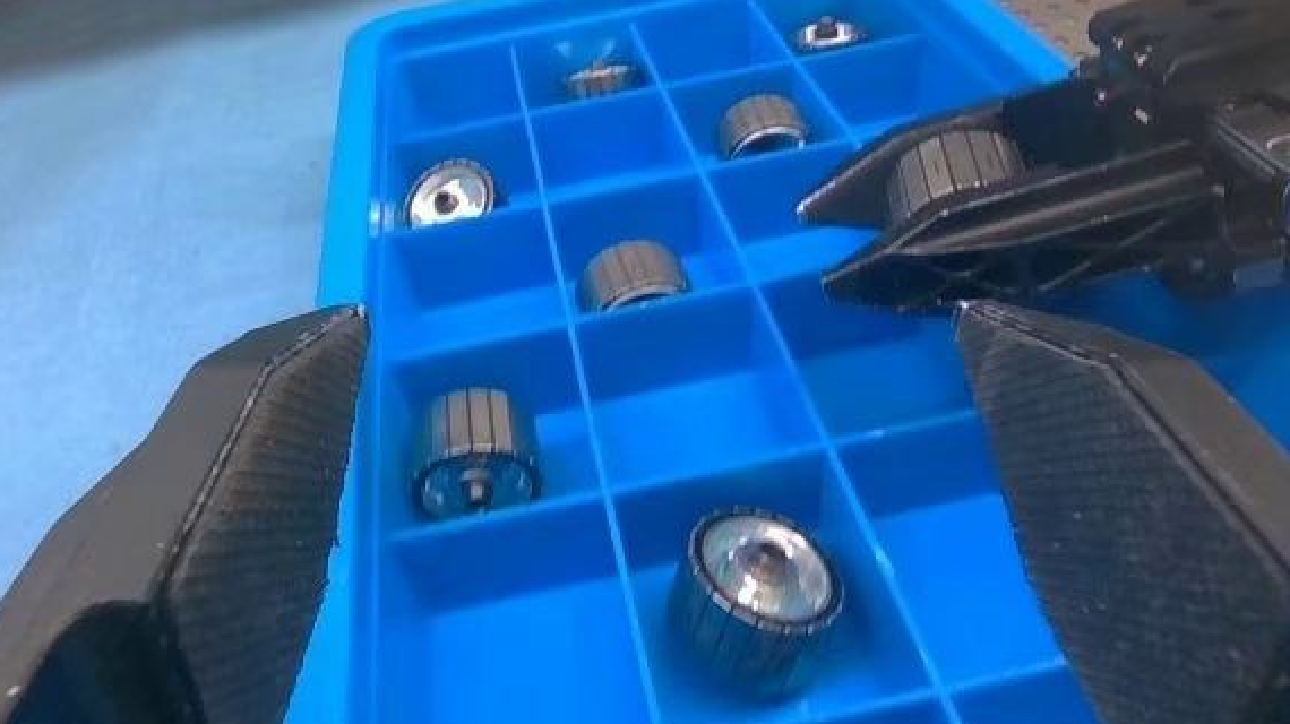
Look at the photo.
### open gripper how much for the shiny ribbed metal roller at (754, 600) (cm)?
3.3

